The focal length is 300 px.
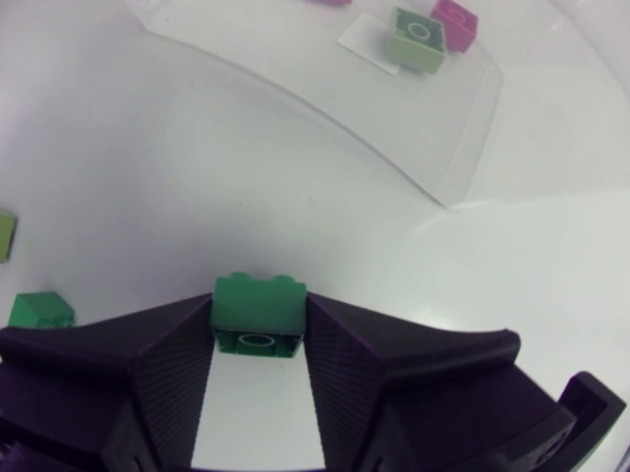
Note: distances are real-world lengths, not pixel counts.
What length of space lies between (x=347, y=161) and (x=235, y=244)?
6.6cm

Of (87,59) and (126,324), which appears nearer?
(126,324)

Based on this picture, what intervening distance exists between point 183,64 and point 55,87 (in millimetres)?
101

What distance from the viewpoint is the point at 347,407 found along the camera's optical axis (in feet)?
0.195

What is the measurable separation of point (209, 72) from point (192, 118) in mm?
31

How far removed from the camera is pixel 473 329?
0.142m

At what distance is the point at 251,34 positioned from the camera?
0.478 feet

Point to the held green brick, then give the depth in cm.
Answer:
(257, 319), 9.3 cm

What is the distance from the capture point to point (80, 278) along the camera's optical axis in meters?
0.119

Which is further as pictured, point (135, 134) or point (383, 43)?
point (383, 43)

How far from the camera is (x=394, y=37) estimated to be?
5.13 inches

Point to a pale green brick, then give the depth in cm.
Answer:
(419,37), 13.2 cm

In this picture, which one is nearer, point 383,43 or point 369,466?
point 369,466

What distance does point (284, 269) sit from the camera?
0.133 metres

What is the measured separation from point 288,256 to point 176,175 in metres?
0.067

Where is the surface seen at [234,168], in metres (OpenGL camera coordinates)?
(-0.038, 0.032, -0.136)

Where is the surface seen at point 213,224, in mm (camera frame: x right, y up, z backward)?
(-46, 5, -131)

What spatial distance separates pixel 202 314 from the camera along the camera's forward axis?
3.23 inches

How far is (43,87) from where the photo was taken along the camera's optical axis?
4.94 inches
